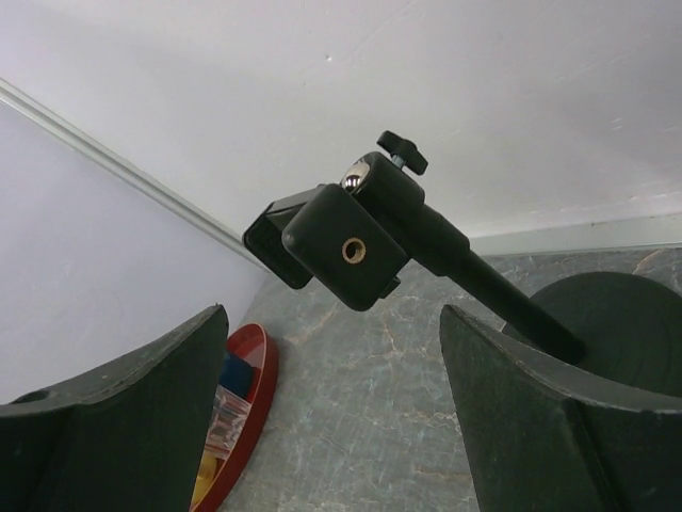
**depth of point (354, 381) relative to point (297, 275), how much more**
about 21.7 centimeters

**depth of point (273, 480) relative to point (353, 299), how much more**
about 28.6 centimeters

**depth of point (137, 29) relative to point (440, 421), how much more**
about 8.0 centimeters

**How far back from the lens is point (368, 406)?**
about 36.1 centimeters

